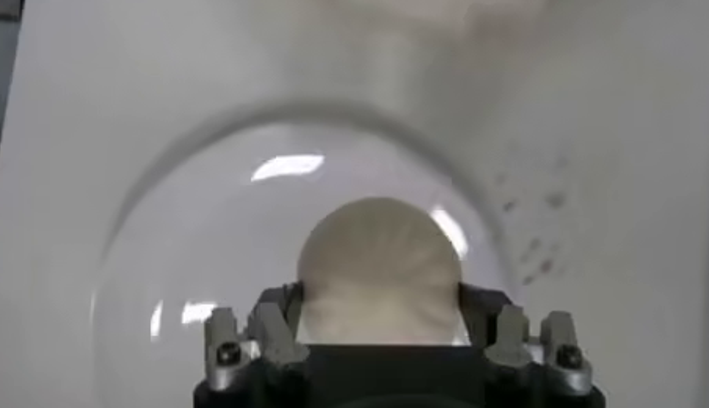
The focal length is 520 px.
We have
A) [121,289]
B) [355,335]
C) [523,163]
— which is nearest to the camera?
[355,335]

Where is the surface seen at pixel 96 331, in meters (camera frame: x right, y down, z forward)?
(-0.188, 0.093, 0.382)

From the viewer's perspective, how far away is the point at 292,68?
41.1 cm

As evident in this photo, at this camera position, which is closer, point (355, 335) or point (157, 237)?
point (355, 335)

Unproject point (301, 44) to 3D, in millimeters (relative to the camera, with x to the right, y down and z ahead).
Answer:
(-42, -128, 412)

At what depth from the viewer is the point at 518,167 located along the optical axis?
1.405 feet

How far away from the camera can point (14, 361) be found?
1.264 ft

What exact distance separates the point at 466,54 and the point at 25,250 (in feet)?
1.229

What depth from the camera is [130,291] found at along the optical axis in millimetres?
383

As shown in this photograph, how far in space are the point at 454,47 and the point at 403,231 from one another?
244mm

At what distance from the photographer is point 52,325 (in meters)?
0.388

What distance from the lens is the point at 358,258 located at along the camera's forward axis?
0.234 metres

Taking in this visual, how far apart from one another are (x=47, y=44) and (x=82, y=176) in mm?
105

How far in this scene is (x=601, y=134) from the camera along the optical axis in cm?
43.6

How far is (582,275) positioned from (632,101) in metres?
0.155

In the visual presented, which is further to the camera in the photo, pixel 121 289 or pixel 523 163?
pixel 523 163

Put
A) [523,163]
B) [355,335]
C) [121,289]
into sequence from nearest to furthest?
1. [355,335]
2. [121,289]
3. [523,163]

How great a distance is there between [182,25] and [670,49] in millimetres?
413

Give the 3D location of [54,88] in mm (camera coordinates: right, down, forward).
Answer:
(-229, -88, 392)

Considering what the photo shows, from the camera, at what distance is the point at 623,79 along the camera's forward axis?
43.8 cm

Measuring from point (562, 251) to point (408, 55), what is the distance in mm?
206

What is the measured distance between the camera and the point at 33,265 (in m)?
0.388

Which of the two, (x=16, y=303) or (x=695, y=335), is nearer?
(x=16, y=303)
